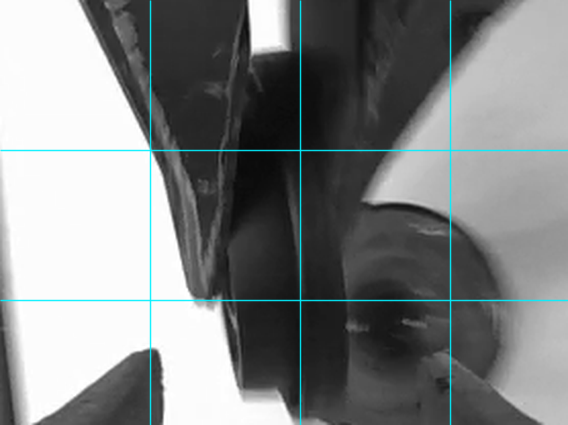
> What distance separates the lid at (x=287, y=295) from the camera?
15.8 centimeters
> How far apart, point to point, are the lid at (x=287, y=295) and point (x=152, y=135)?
4.3 centimeters
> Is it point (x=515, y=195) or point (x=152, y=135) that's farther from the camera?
Point (x=515, y=195)
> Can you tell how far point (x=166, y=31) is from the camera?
11.2 centimeters
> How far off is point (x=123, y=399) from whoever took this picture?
11.6 centimeters
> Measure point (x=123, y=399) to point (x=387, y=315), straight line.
27.9 centimeters
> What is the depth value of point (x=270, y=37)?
42.0 centimeters
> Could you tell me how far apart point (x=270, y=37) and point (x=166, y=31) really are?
31.5 centimeters
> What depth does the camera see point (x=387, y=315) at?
38.4 centimeters
